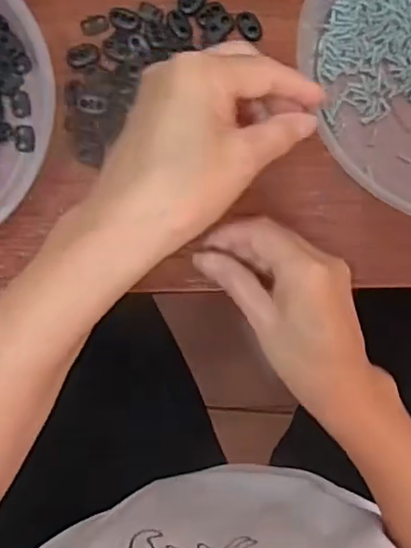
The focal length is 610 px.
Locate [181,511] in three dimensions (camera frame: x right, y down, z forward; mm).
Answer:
(-14, 161, 411)

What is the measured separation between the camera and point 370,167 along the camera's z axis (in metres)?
0.425

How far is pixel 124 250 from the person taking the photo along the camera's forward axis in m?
0.290

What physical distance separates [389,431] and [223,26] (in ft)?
0.998

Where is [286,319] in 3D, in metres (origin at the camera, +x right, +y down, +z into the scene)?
(0.047, 0.026, 0.340)

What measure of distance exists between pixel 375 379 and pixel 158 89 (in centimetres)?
20.3

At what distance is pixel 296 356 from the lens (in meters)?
0.343

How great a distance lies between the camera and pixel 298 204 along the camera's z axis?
0.426 m

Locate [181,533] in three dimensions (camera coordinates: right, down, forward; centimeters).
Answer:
(-1.3, 16.2, 37.9)

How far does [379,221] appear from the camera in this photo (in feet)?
1.370

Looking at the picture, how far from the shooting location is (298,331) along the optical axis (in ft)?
1.109

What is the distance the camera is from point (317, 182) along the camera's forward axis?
42.4 cm

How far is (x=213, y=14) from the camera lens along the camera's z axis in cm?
45.5

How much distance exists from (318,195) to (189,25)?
152 millimetres

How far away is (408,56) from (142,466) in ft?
1.324

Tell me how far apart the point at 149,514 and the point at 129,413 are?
0.517 ft

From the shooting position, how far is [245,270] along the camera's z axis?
0.368 m
